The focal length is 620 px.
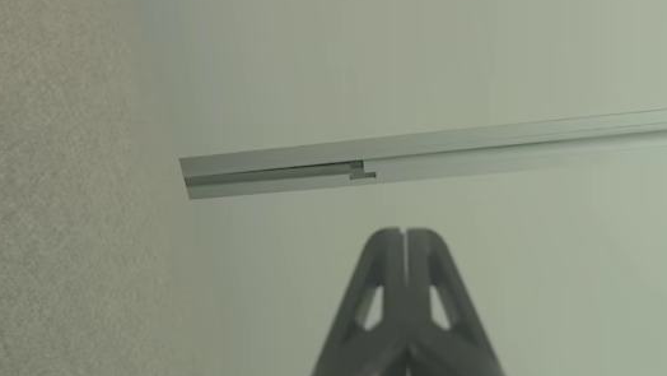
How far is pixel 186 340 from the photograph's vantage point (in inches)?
16.67

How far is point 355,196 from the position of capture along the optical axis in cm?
70.1

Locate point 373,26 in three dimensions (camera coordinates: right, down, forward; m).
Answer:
(0.039, -0.153, 0.590)

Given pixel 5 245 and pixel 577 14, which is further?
pixel 577 14

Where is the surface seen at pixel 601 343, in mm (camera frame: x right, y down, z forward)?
(339, 197, 744)

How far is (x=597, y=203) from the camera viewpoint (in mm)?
656

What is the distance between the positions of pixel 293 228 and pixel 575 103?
0.33 meters

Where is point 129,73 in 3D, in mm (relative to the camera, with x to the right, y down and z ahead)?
(-117, -67, 382)

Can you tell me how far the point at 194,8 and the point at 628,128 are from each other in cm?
44.4

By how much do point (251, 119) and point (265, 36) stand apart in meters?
0.09

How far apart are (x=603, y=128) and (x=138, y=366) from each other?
0.49m

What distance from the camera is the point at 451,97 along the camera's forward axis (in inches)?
23.96

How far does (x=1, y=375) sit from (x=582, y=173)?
0.57 m

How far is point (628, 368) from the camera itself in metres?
0.76

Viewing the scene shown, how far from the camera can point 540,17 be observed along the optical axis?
56.8 cm

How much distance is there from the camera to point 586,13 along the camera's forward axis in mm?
563

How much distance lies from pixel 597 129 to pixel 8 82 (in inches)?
21.05

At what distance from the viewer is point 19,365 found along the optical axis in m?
0.24

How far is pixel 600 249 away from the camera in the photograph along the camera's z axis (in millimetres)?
680
